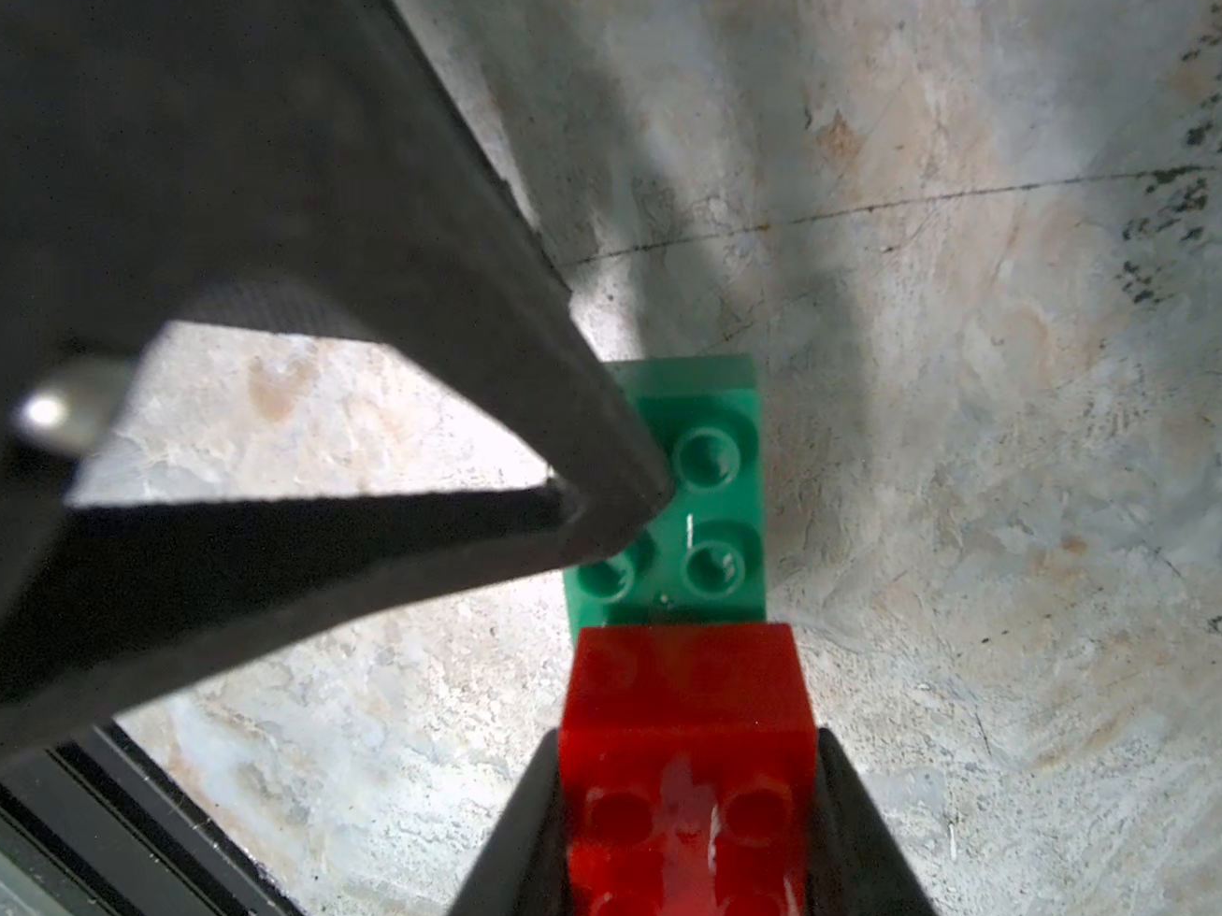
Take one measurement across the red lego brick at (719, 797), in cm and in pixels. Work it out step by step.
Actual size ≈ 3.0 cm
Edge pixels: (566, 797), (810, 797)
Size in the image = 810 - 566 = 244 px
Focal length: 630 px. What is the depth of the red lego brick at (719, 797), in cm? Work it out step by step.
Depth = focal length * actual size / size in the image = 630 * 3.0 / 244 = 7.7 cm
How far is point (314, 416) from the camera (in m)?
0.134
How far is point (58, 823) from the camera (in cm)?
17.3
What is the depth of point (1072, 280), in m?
0.118
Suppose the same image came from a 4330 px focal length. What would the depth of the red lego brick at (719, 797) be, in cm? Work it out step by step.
Depth = focal length * actual size / size in the image = 4330 * 3.0 / 244 = 53.2 cm
